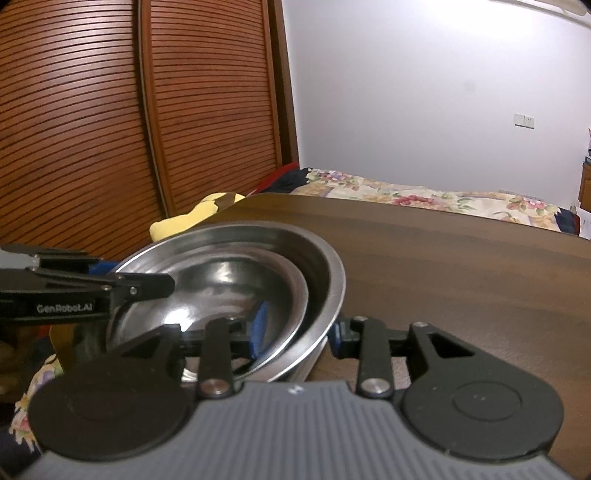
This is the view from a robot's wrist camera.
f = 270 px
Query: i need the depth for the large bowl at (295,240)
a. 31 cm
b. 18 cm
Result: b.
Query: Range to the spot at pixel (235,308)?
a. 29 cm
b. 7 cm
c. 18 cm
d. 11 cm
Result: c.
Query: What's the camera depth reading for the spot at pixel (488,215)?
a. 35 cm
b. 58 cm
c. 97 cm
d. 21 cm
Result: c.
